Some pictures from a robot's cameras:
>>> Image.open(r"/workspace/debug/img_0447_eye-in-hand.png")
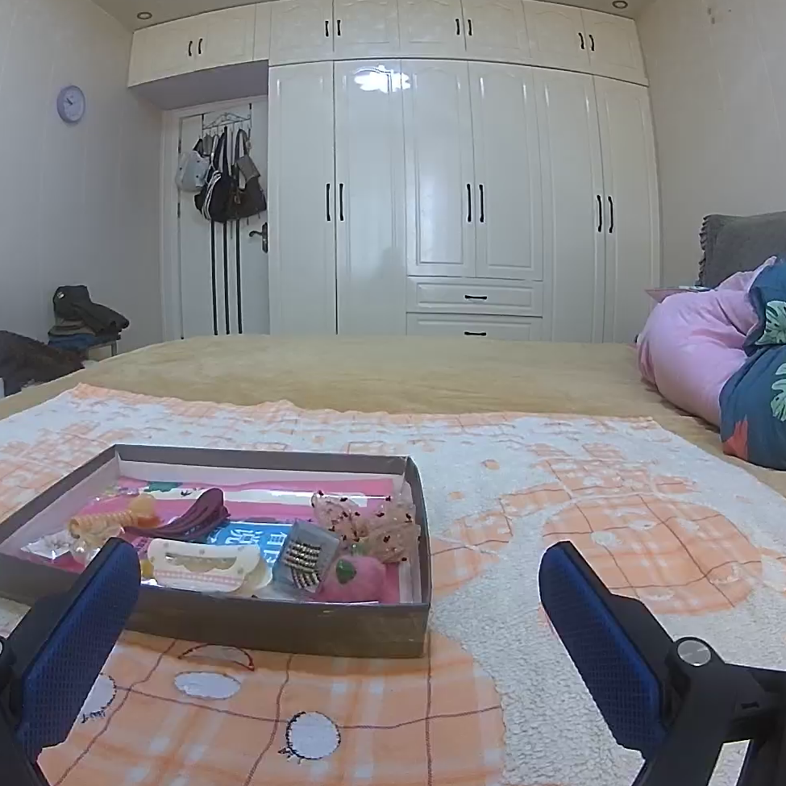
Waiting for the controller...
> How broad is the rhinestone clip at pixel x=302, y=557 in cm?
3.1
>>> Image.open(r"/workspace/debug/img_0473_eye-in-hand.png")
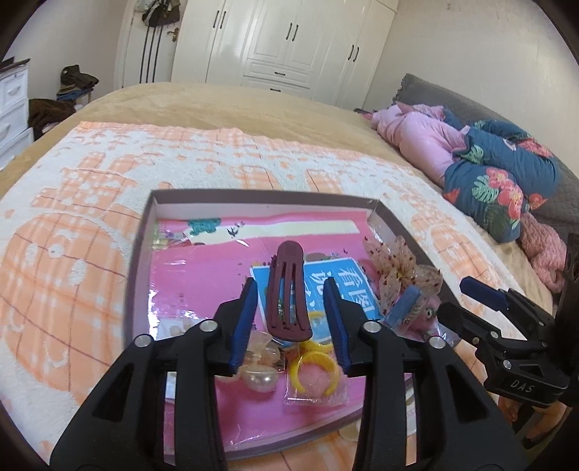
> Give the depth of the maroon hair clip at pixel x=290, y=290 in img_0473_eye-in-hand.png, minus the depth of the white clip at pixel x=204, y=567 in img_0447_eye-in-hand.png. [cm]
-8.8
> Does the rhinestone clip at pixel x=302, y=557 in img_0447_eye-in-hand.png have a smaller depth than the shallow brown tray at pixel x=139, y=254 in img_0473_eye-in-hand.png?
no
